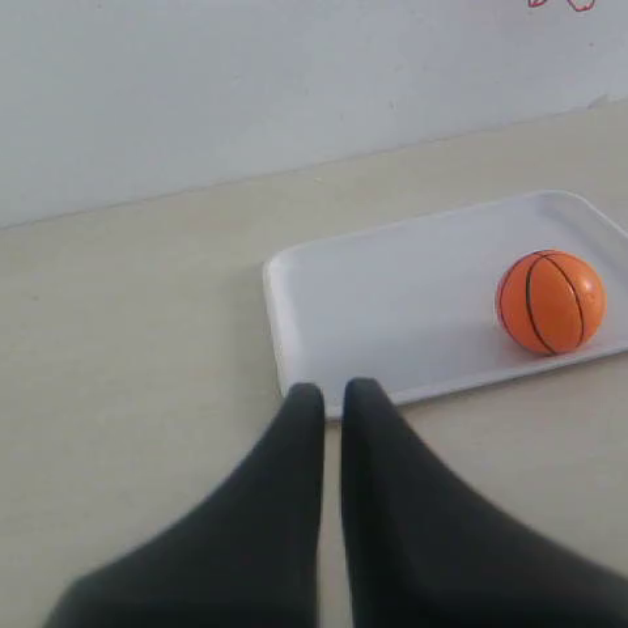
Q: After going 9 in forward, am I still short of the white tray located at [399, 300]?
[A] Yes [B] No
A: A
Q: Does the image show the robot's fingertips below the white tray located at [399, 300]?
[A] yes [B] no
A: A
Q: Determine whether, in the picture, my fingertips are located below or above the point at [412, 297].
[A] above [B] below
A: B
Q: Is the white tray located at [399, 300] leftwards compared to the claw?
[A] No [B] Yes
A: A
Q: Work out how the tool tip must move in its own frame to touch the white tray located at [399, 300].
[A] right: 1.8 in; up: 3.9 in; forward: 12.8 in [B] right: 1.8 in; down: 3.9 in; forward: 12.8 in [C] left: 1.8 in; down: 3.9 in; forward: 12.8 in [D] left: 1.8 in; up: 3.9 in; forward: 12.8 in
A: B
